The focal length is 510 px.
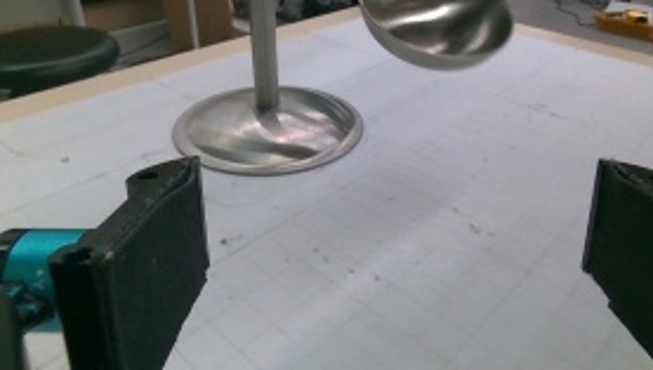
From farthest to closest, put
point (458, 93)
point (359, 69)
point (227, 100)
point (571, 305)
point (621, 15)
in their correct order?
point (621, 15), point (359, 69), point (458, 93), point (227, 100), point (571, 305)

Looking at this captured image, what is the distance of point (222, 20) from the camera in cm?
236.4

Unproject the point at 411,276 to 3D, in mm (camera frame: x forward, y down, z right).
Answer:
(273, 49, 45)

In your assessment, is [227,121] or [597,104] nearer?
[227,121]

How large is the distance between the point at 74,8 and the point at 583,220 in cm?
200.2

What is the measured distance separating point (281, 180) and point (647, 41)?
286.6 centimetres

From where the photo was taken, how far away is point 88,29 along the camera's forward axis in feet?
4.179

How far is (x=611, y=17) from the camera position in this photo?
8.613 ft

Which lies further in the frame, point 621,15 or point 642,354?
point 621,15

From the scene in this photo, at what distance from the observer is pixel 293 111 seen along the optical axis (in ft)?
1.378

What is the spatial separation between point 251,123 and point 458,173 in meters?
0.161

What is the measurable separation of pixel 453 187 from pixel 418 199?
3.0cm

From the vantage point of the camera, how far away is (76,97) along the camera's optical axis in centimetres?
45.9

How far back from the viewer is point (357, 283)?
0.269 metres

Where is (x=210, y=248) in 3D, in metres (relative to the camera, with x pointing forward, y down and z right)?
(0.293, 0.036, -0.065)

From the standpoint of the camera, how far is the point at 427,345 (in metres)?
0.237

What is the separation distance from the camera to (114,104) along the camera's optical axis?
447mm

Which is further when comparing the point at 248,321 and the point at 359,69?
the point at 359,69

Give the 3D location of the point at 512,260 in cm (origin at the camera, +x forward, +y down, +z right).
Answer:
(28.3, 4.2, 10.4)

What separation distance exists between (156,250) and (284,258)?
0.680 ft

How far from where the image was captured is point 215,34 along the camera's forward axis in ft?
7.806

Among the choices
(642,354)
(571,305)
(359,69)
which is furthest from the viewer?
(359,69)

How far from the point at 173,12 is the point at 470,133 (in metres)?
2.106
